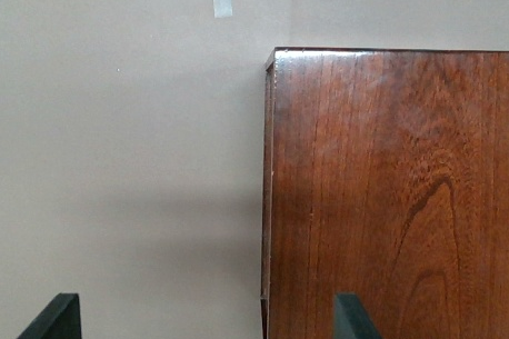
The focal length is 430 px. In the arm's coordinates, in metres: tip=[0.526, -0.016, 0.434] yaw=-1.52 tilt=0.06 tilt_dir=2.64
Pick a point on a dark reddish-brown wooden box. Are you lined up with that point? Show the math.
Dark reddish-brown wooden box: at (410, 218)
Going straight down, the gripper lands at: (237, 145)
Gap right in the picture ~ 0.164 m
Gap up in the picture ~ -0.040 m
Picture right, in the arm's axes = (cos(yaw), sin(yaw)) = (cos(-1.52), sin(-1.52)) = (0.051, -0.999)
Picture up, in the arm's axes = (-sin(yaw), cos(yaw)) = (0.999, 0.051)
Move = gap right * picture right + gap up * picture up = 0.164 * (0.051, -0.999) + (-0.040) * (0.999, 0.051) = (-0.032, -0.166) m
Goal = tip + move = (0.526, -0.016) + (-0.032, -0.166) = (0.494, -0.182) m
Distance to move = sqrt((-0.032)**2 + (-0.166)**2) = 0.169 m
Lined up (within 0.02 m)? 0.169 >= 0.02, so no
